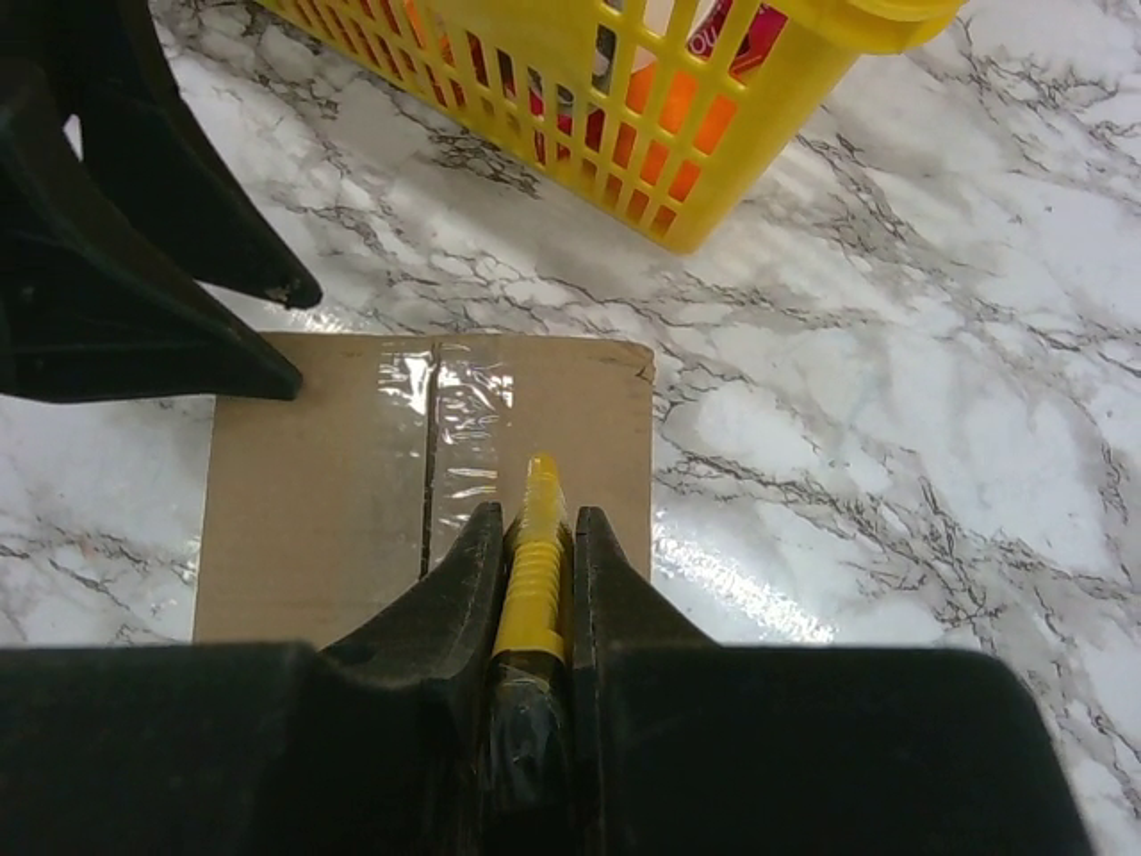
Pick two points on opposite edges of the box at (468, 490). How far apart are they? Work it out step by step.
Real size ≈ 16.1 cm
Endpoints: (207, 488), (647, 492)
Size in the image = √((647 − 207)² + (492 − 488)²) = 440 px
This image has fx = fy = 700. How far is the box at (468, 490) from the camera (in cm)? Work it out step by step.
Depth = focal length × real size ÷ size in the image = 700 × 16.1 ÷ 440 = 25.6 cm
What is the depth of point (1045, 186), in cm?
39.6
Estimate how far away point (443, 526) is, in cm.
25.4
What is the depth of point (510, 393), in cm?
26.1
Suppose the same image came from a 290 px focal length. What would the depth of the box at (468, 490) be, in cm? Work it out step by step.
Depth = focal length × real size ÷ size in the image = 290 × 16.1 ÷ 440 = 10.6 cm
